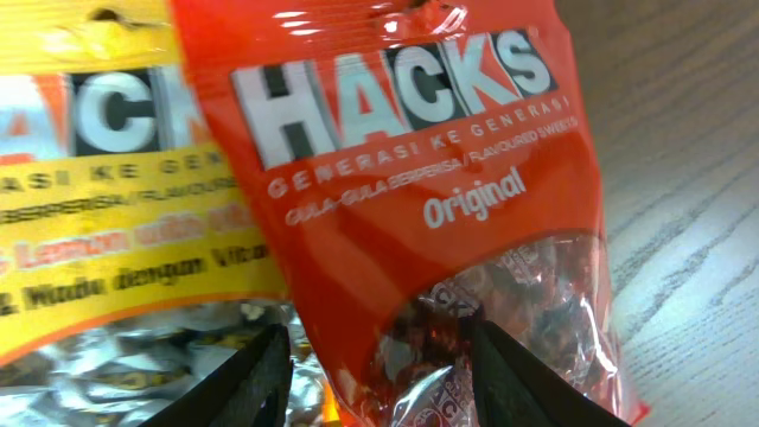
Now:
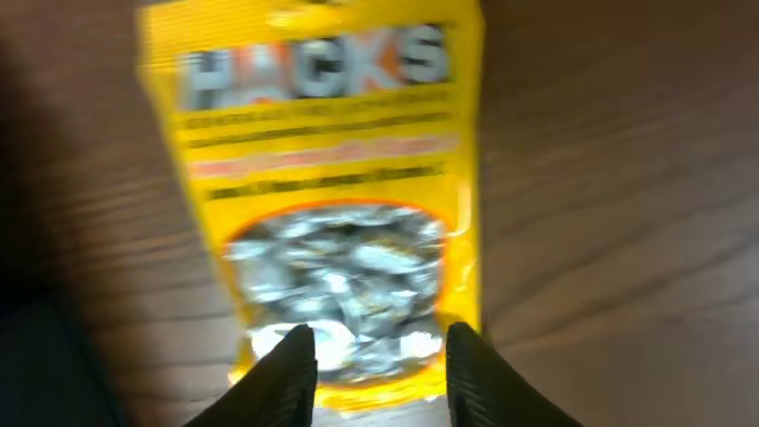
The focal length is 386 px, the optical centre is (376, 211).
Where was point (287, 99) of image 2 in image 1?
[66, 156]
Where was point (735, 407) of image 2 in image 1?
out of view
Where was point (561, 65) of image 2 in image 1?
hidden
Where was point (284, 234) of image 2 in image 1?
[69, 367]
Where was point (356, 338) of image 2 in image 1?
out of view
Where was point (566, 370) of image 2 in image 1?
out of view
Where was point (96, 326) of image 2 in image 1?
out of view
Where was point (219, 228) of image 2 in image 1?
out of view
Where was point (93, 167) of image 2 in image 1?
out of view
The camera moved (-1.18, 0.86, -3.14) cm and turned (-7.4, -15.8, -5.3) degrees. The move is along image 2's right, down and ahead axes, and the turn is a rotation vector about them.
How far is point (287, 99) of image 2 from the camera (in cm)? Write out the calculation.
Same point in image 1: (66, 156)
Lens distortion: small
Corrected for the turn = (66, 156) rotated by (7.4, 15.8, 5.3) degrees = (214, 96)
Shift in x = 214 − 287 = -73 px
Pixels from centre = 214 − 376 = -162 px
Depth = (focal length × move right − pixels from centre × move ahead) / shift = (386 × (-1.18) − (-162) × (-3.14)) / (-73) = (-455.48 − 508.68) / (-73) = -964.16 / (-73) = 13.2 cm
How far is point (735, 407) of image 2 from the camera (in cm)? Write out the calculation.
Same point in image 1: out of view, so can't triangulate
Depth by eye ≈ 17.5 cm
